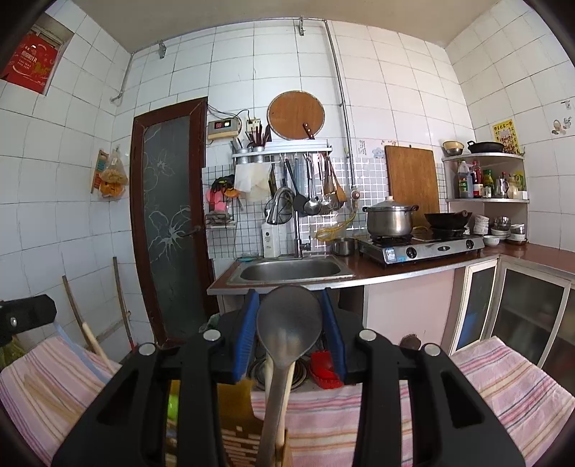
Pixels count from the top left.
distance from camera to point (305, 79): 126.4 centimetres
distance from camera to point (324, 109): 129.0 centimetres
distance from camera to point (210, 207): 131.8 centimetres
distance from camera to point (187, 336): 147.2 centimetres
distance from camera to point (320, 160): 128.9 centimetres
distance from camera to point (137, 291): 140.8 centimetres
